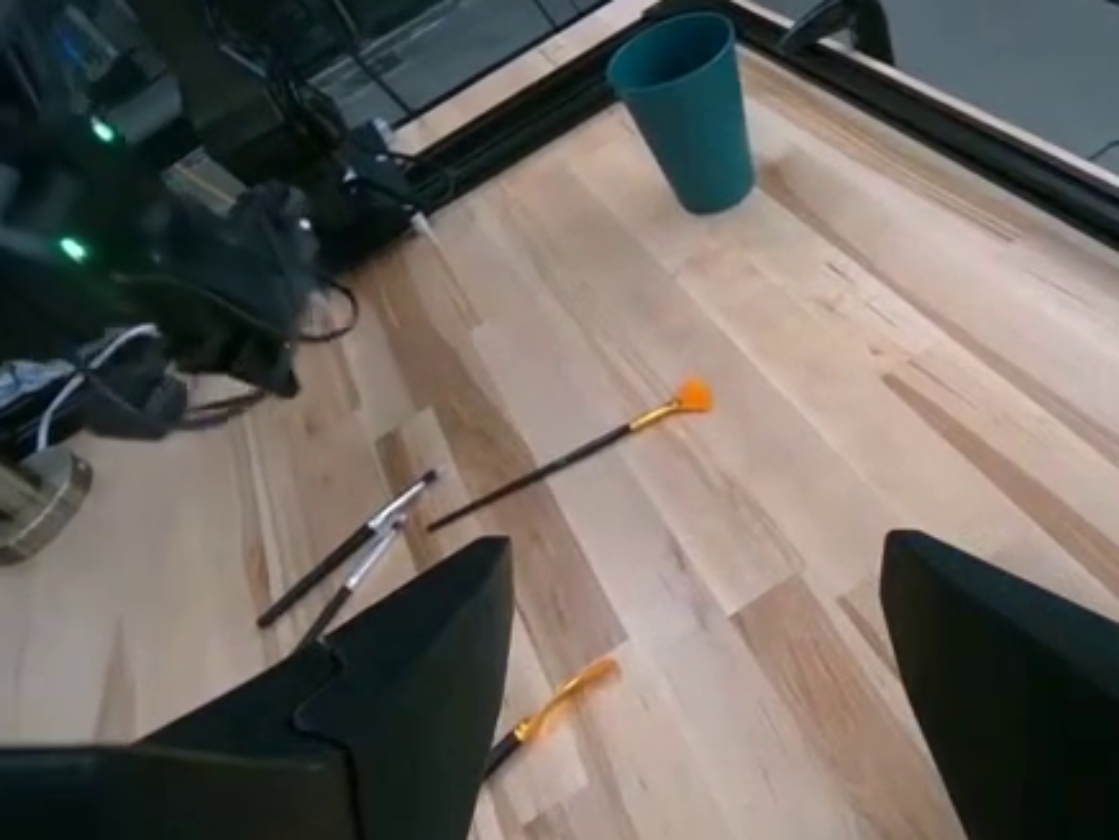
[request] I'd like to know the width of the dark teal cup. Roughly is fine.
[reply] Approximately 64 millimeters
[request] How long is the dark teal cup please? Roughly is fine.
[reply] Approximately 123 millimeters
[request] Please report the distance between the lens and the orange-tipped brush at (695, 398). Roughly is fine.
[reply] Approximately 469 millimeters
